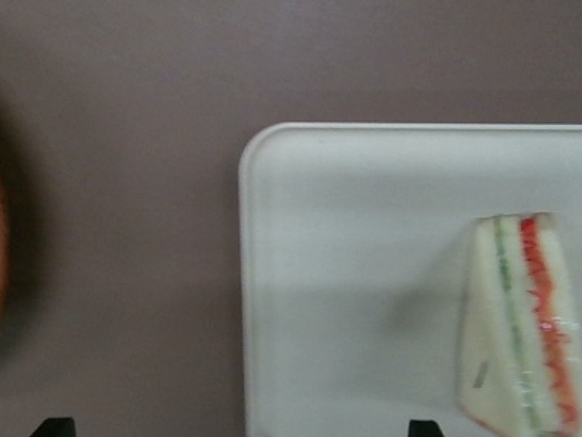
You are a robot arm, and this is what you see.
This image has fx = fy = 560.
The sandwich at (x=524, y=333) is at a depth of 32 centimeters.
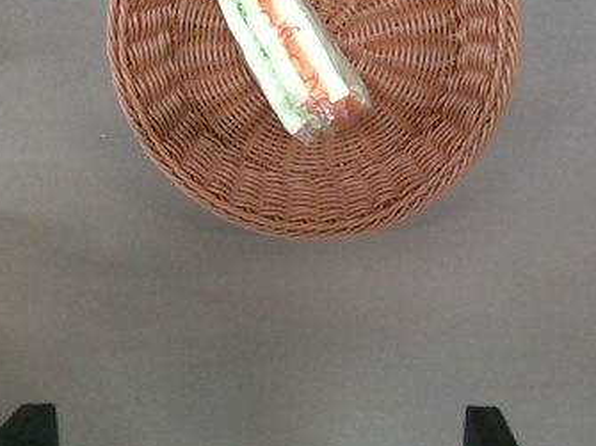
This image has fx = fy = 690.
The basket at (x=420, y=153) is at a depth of 54 centimeters.
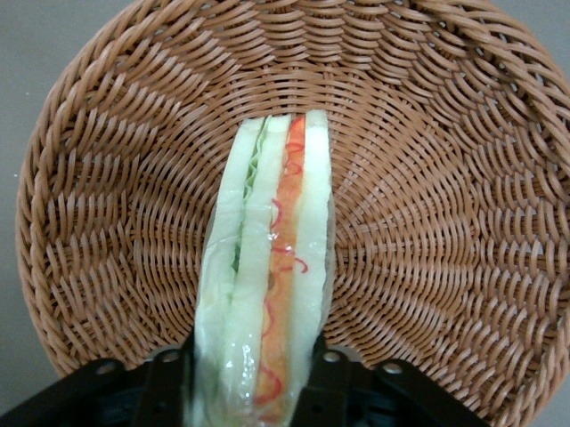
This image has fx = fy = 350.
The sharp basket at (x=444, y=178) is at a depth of 20 centimeters.
